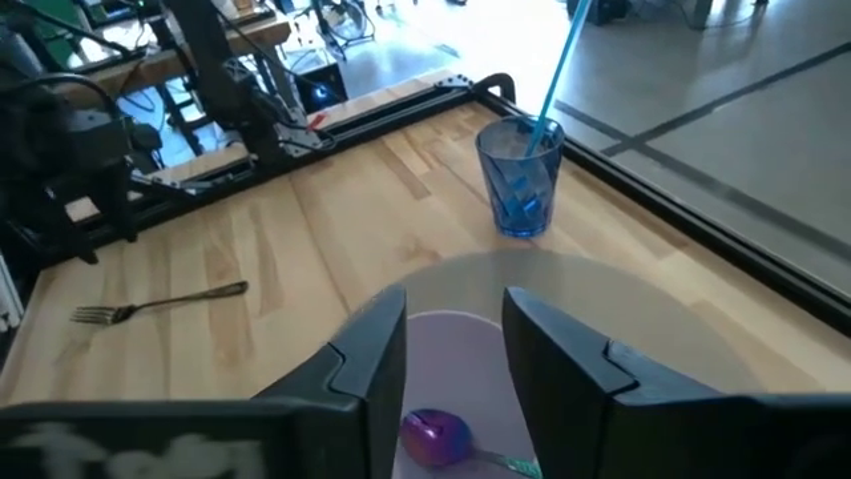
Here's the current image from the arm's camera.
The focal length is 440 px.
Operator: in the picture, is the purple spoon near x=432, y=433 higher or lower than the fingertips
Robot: In the picture, the purple spoon near x=432, y=433 appears lower than the fingertips.
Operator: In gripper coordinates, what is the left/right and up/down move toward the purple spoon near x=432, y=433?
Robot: Shift 0.4 centimeters left and 18.2 centimeters down.
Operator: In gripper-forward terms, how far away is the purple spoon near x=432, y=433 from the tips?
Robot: Around 14.2 centimeters forward.
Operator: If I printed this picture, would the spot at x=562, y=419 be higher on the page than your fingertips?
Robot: No.
